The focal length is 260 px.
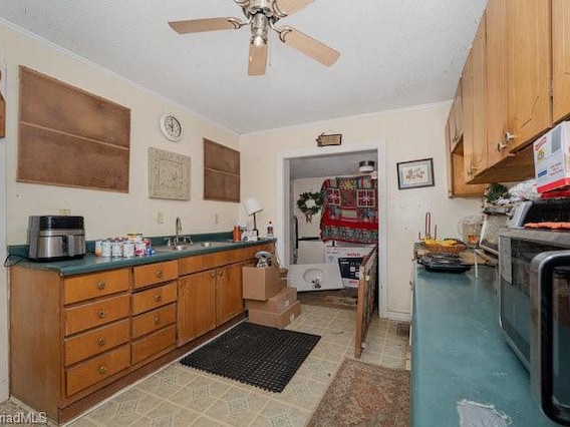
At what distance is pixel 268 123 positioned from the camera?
11.1 feet

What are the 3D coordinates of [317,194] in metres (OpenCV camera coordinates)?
(0.70, -0.39, 5.35)

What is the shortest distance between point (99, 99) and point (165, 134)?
0.61m

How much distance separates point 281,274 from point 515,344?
105 inches

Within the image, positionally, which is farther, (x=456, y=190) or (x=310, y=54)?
(x=456, y=190)

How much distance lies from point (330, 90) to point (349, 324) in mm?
2406

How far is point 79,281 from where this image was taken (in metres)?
1.51

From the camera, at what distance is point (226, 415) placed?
1.51 metres

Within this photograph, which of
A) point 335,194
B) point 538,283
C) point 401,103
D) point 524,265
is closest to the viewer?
point 538,283

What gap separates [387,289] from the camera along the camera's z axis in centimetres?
289

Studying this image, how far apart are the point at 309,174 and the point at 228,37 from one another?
3.61 meters

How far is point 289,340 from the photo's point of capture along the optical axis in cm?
237

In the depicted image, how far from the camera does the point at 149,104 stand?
8.39ft

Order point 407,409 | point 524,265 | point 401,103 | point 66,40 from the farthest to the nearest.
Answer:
point 401,103 → point 66,40 → point 407,409 → point 524,265

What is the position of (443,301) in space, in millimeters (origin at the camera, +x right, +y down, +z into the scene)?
(661, 365, 1041)

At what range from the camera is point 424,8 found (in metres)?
1.44

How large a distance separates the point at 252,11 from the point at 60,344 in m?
2.00

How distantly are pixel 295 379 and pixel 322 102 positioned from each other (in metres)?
2.55

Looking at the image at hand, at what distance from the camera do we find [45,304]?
1.50 meters

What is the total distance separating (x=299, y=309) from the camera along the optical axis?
10.00 ft

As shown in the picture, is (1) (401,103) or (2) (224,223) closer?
(1) (401,103)

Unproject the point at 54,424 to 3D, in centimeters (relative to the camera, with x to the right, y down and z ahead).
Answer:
(-125, 116, 148)

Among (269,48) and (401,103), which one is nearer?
(269,48)
